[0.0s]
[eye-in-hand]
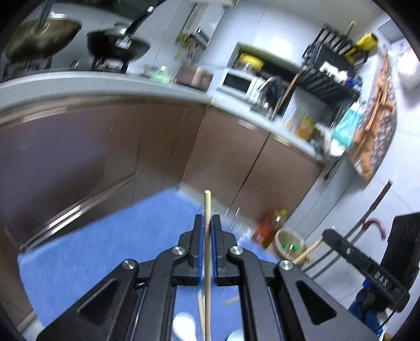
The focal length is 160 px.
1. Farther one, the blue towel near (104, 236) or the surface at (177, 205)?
surface at (177, 205)
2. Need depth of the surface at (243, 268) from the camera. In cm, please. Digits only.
6.9
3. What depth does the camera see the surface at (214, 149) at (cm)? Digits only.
113.7
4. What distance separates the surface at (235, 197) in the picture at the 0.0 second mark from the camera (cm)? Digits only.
121.5
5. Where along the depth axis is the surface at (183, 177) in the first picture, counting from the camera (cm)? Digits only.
132.1
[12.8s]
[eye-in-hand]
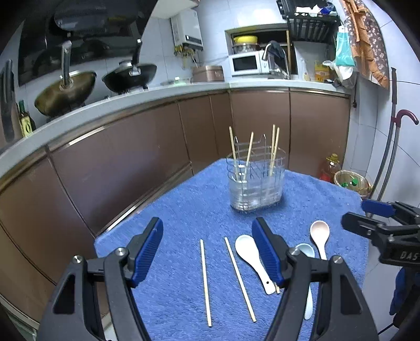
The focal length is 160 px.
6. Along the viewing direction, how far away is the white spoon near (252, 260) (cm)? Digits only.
26.7
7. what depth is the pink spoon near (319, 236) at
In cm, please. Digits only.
26.9
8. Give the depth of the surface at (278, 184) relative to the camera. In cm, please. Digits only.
36.8
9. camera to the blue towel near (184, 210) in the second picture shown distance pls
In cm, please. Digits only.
43.6
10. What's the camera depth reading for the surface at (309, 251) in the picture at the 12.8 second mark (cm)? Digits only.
24.1
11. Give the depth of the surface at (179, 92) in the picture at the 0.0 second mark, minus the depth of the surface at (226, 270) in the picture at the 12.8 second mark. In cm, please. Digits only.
34.6
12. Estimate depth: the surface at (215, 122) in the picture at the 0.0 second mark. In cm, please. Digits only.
106.2
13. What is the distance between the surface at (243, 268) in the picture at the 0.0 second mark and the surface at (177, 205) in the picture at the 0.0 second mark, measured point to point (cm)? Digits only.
47.1
